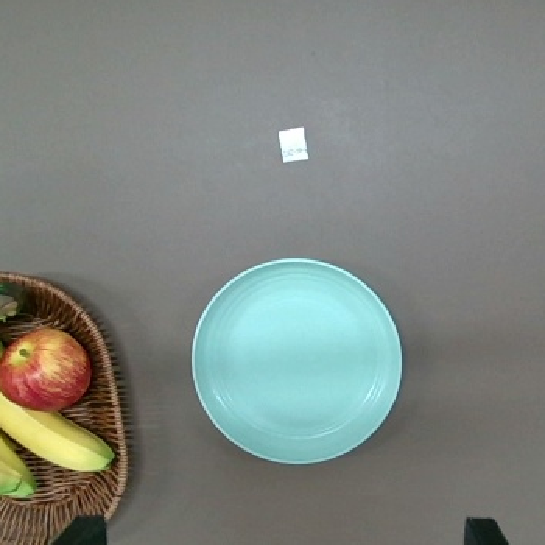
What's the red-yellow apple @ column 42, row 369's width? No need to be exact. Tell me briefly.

About 8 cm across.

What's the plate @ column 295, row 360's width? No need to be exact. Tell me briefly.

About 20 cm across.

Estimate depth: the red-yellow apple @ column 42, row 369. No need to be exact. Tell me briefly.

About 52 cm.

